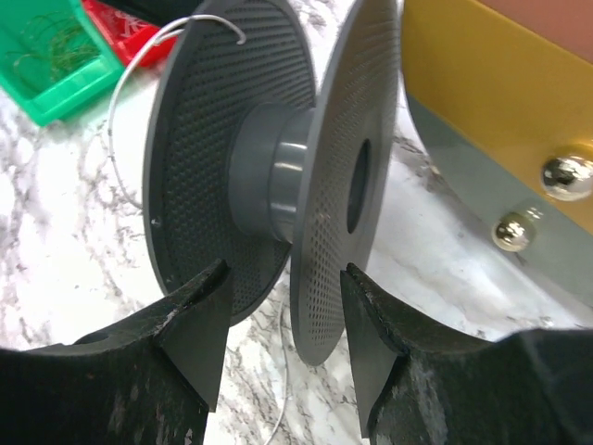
Operator: Which is at less depth: the point at (214, 399) or the point at (232, 89)?
Robot: The point at (214, 399)
Operator: How far does the point at (81, 121) lie from the point of view of this shot? [centimeters]
Robot: About 43.5 centimetres
Operator: Please determine whether the point at (263, 218) is closer to the camera than the point at (525, 23).
Robot: No
Operator: Please tell me the depth of the point at (452, 205) as seen from the camera. [centimeters]
Robot: About 29.2 centimetres
Operator: If you stretched a string from the point at (525, 23) straight to the point at (214, 399), how long would it be? [centimeters]
Robot: About 17.3 centimetres
